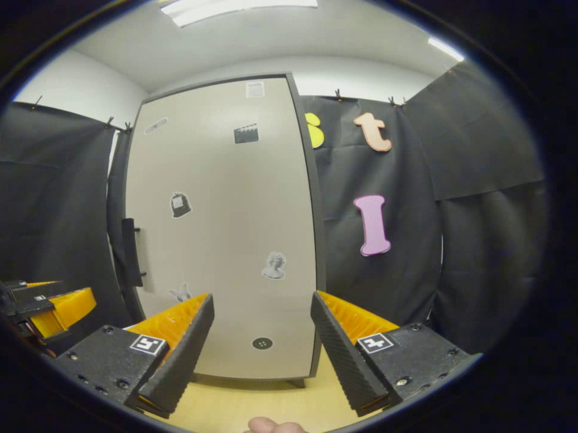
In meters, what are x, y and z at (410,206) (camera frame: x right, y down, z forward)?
(0.513, -0.050, 0.701)

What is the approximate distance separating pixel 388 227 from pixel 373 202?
12.1 centimetres

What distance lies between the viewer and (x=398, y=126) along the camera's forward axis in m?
0.739

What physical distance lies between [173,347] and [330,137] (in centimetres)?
83.7

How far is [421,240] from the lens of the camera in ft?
2.255

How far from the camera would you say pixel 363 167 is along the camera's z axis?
716 mm

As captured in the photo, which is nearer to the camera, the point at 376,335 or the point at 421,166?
the point at 376,335

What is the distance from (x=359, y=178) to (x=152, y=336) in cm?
77.6

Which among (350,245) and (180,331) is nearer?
(180,331)

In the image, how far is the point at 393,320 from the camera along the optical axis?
65.6 centimetres

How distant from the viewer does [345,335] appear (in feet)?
0.257

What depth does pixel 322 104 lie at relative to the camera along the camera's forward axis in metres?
0.718

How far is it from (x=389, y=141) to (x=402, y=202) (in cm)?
30.7

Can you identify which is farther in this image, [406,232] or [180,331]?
[406,232]

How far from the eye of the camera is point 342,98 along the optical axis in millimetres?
722

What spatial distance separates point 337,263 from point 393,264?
24.2cm

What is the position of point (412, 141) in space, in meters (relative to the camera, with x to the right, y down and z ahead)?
(0.621, -0.412, 0.739)

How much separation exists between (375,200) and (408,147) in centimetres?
37.7

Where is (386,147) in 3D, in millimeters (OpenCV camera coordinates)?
(433, -333, 716)

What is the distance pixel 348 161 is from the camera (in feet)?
2.350

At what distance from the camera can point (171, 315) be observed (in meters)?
0.086
